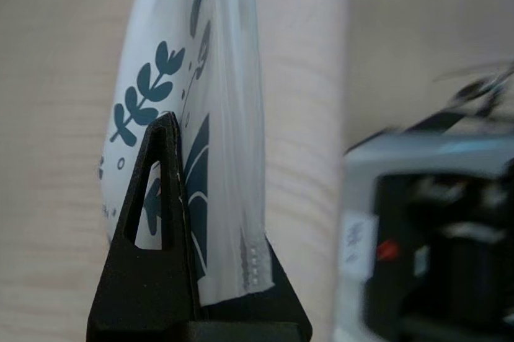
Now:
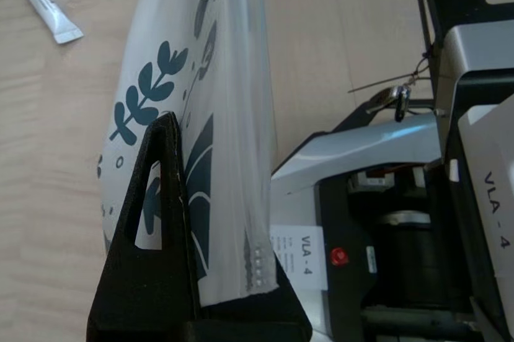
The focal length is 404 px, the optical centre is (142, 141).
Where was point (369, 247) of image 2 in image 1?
[422, 248]
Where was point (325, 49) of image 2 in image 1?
[410, 59]
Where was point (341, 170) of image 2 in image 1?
[407, 170]
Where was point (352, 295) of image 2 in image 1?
[394, 292]
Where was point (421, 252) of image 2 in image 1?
[477, 268]
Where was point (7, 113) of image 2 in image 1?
out of view
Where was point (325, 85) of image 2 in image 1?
[403, 94]
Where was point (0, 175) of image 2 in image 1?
[121, 43]
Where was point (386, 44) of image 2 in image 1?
[479, 64]
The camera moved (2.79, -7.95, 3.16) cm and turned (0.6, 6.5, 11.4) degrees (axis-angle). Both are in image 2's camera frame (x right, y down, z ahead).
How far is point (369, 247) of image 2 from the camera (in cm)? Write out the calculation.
Match in image 1: (422, 248)
Lens distortion: small
Without the rotation = (422, 248) rotated by (-0.6, -6.5, -11.4) degrees = (374, 196)
Shift in y = 196 − 247 = -51 px
Pixels from centre = 196 − 141 = 55 px
Depth = (focal length × move down − pixels from centre × move ahead) ÷ shift = (404 × (-7.95) − 55 × 3.16) ÷ (-51) = (-3211.8 − 173.8) ÷ (-51) = -3385.6 ÷ (-51) = 66.4 cm
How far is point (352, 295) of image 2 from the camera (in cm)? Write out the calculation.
Match in image 1: (394, 292)
Lens distortion: small
Without the rotation = (394, 292) rotated by (-0.6, -6.5, -11.4) degrees = (358, 242)
Shift in y = 242 − 295 = -53 px
Pixels from centre = 242 − 141 = 101 px
Depth = (focal length × move down − pixels from centre × move ahead) ÷ shift = (404 × (-7.95) − 101 × 3.16) ÷ (-53) = (-3211.8 − 319.16) ÷ (-53) = -3530.96 ÷ (-53) = 66.6 cm
